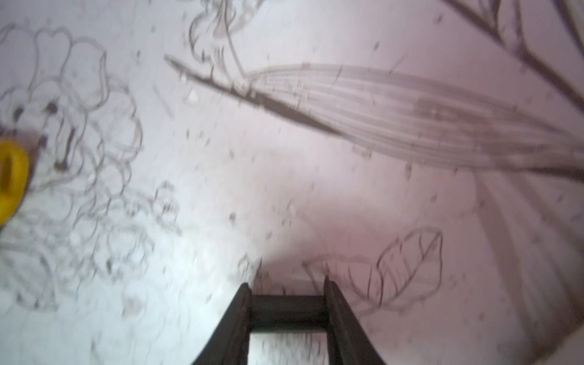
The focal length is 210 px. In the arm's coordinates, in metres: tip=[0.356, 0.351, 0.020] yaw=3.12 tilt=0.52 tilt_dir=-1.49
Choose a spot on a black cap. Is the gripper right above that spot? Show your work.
Black cap: at (287, 308)
Going straight down, the gripper lands at: (284, 295)
Error right in the picture ≈ 0.002 m
Error up in the picture ≈ -0.004 m
Picture right, in the arm's axes = (cos(yaw), sin(yaw)) = (cos(3.12), sin(3.12)) = (-1.000, 0.022)
Picture up, in the arm's axes = (-sin(yaw), cos(yaw)) = (-0.022, -1.000)
Move = error right · picture right + error up · picture up = 0.002 · (-1.000, 0.022) + (-0.004) · (-0.022, -1.000) = (-0.002, 0.004) m
Target = tip + move = (0.356, 0.351) + (-0.002, 0.004) = (0.354, 0.355) m
Distance to move = √((-0.002)² + 0.004²) = 0.004 m
Lined up (within 0.02 m)? 0.004 < 0.02, so yes
